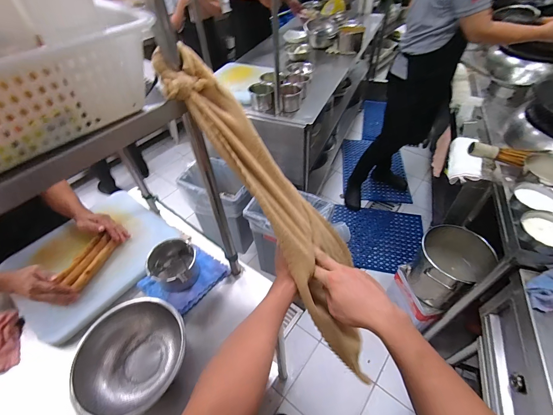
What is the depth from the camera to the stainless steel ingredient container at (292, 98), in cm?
131.1
